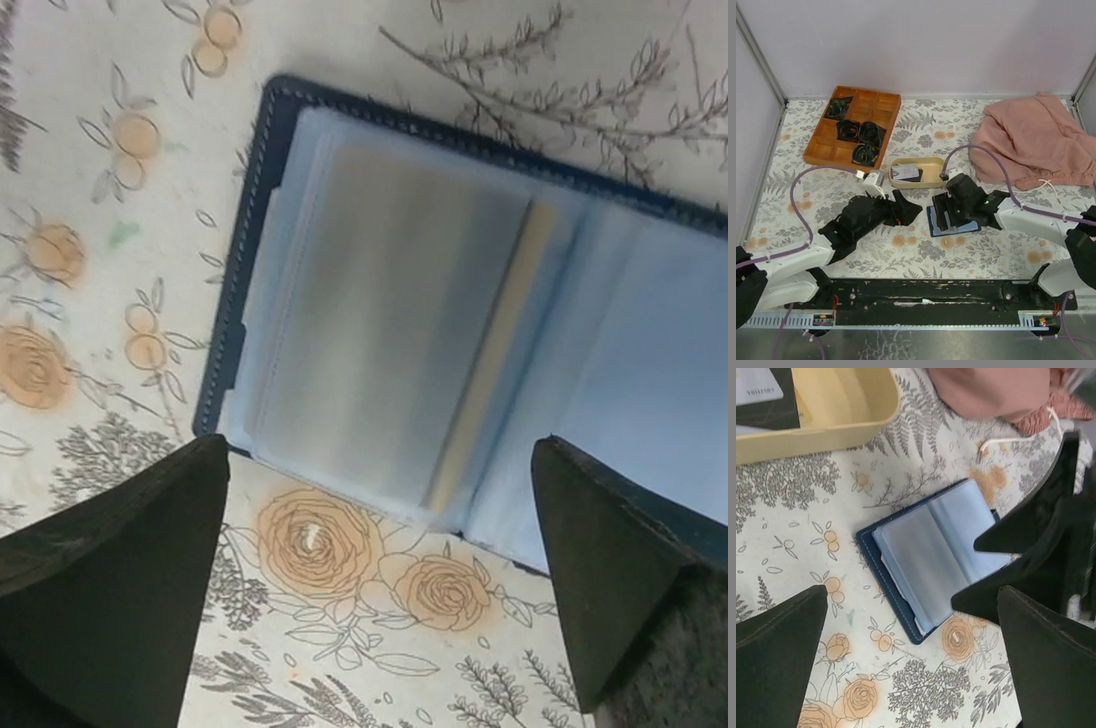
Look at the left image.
**Along the gripper's axis, how far is the card holder near (672, 348) ahead of the jaws?**
Still 1.7 cm.

**Is the pointing axis of your fingers within 5 cm of the card holder near (672, 348)? True or false?**
False.

